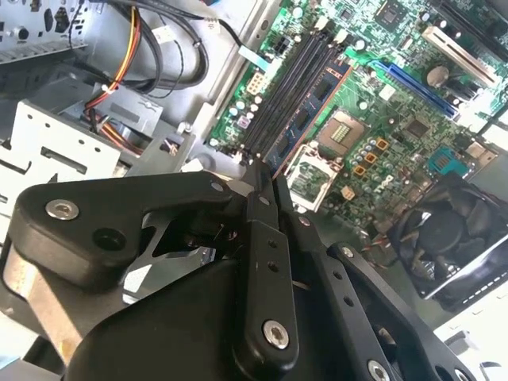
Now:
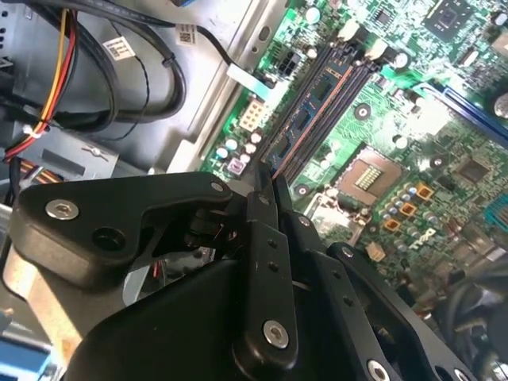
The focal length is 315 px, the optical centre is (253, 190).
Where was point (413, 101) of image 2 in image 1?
[370, 74]
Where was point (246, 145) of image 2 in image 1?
[251, 105]
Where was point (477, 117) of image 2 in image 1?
[416, 87]
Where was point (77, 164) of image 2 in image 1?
[134, 114]
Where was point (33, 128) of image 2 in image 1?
[108, 87]
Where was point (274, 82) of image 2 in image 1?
[271, 59]
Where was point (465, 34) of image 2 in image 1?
[403, 27]
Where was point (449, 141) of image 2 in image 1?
[398, 105]
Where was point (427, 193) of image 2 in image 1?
[384, 145]
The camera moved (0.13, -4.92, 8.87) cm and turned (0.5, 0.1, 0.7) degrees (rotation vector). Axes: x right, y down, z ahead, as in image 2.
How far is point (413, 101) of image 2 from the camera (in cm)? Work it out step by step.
Match in image 1: (370, 74)
Lens distortion: small
Corrected for the turn = (370, 74) rotated by (-0.5, -0.1, -0.7) degrees = (368, 76)
Parallax in x = 368 − 413 = -45 px
Pixels from centre = 368 − 253 = 115 px
Depth = (focal length × move right − pixels from centre × move ahead) / parallax = (315 × 0.13 − 115 × 8.87) / (-45) = (40.95 − 1020.05) / (-45) = -979.1 / (-45) = 21.8 cm
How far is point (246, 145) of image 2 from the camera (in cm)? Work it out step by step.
Match in image 1: (251, 105)
Lens distortion: small
Corrected for the turn = (251, 105) rotated by (-0.5, -0.1, -0.7) degrees = (249, 108)
Parallax in y = 108 − 145 = -37 px
Pixels from centre = 108 − 190 = -82 px
Depth = (focal length × move down − pixels from centre × move ahead) / parallax = (315 × (-4.92) − (-82) × 8.87) / (-37) = (-1549.8 − (-727.34)) / (-37) = -822.46 / (-37) = 22.2 cm
